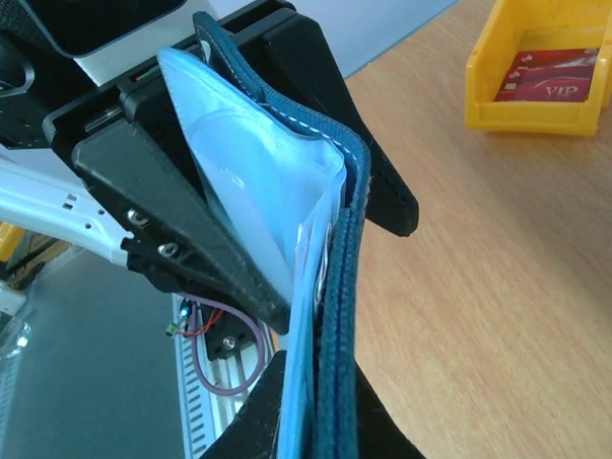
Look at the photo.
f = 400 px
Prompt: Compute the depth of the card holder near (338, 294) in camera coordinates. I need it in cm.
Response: 6.8

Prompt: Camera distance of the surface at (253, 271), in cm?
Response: 10.7

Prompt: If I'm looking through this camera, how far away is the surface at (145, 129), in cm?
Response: 13.0

